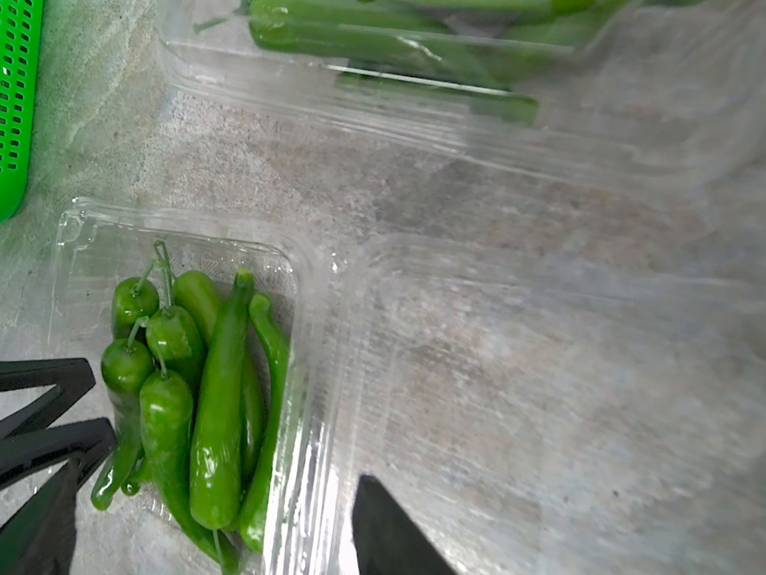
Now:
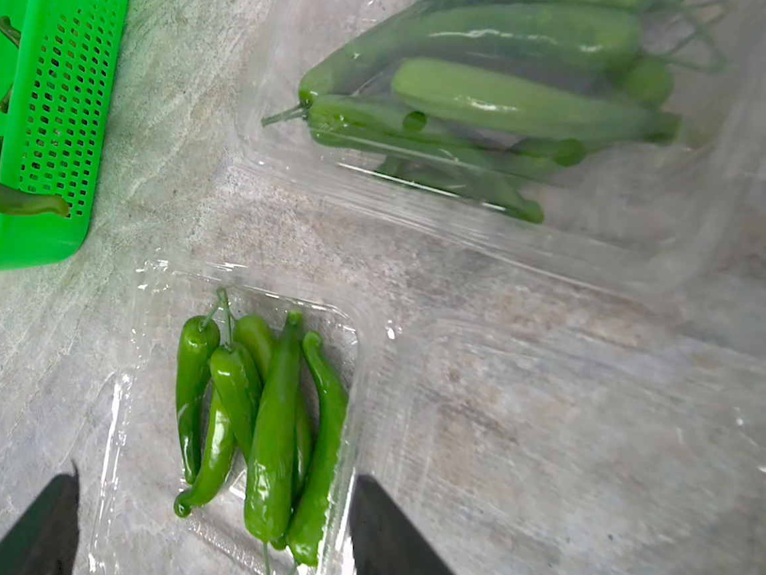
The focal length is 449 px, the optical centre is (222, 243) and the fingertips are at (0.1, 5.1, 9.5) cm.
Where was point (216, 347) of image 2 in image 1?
[154, 312]
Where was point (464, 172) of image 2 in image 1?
[440, 69]
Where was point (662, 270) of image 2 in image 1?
[684, 165]
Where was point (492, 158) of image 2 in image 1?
[474, 47]
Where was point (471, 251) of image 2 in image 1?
[449, 169]
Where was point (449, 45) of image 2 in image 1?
out of view
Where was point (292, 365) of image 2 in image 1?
[238, 332]
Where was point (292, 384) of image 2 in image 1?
[239, 351]
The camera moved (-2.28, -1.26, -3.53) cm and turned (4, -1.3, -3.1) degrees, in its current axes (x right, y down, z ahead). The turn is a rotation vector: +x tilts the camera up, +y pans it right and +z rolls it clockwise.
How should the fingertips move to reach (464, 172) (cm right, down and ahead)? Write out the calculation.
Same point in image 1: (440, 69)
Lens distortion: small
With the camera's turn undone = (440, 69) rotated by (-4, 1.3, 3.1) degrees = (456, 114)
Shift in y = 114 - 172 = -58 px
Pixels from centre = 114 - 243 = -129 px
Depth = (focal length · move down - pixels from centre · move ahead) / shift = (449 · (-1.26) - (-129) · (-3.53)) / (-58) = (-565.74 - 455.37) / (-58) = -1021.11 / (-58) = 17.6 cm
Right of the camera ≈ 9.6 cm
Down from the camera ≈ -2.6 cm
From the fingertips = (right, down, depth) - fingertips = (9.6, -2.6, 17.6) - (0.1, 5.1, 9.5) = (9.5, -7.7, 8.1) cm
Would the fingertips close on that exact spot? no
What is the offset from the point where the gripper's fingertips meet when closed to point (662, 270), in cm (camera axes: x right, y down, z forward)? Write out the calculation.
Same point in image 1: (684, 165)
Lens distortion: small, but non-square pixels can throw off triangulation
Depth ≈ 17.3 cm
Right of the camera ≈ 17.1 cm
Down from the camera ≈ 1.0 cm
From the fingertips = (right, down, depth) - fingertips = (17.1, 1.0, 17.3) - (0.1, 5.1, 9.5) = (17.0, -4.1, 7.8) cm
Would the fingertips close on that exact spot? no
